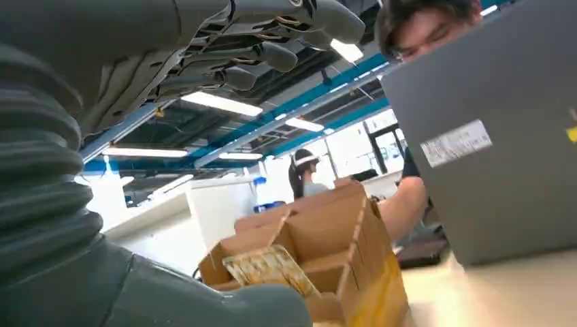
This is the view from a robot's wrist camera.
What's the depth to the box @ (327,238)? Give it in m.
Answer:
0.316 meters
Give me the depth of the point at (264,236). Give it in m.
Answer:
0.332 meters
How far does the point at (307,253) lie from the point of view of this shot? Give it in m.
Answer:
0.324 meters
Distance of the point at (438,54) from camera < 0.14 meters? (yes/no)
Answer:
No
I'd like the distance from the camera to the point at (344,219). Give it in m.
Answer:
0.308 meters
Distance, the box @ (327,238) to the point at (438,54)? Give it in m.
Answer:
0.238 meters
